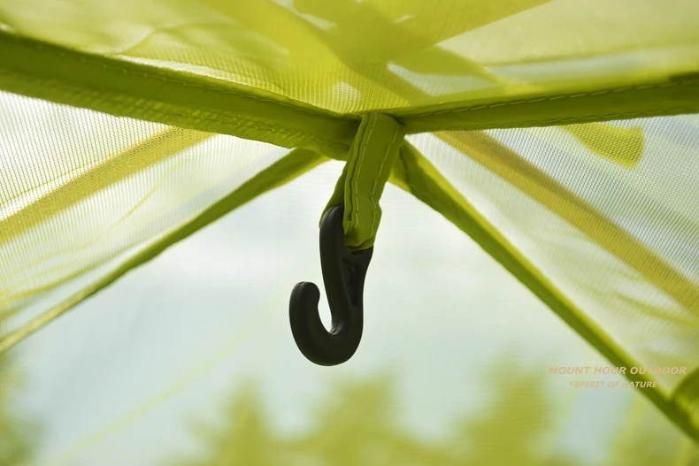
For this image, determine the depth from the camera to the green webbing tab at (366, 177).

approximately 27.3 cm

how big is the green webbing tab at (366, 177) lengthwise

approximately 3.7 cm

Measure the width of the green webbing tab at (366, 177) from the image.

approximately 1.1 cm

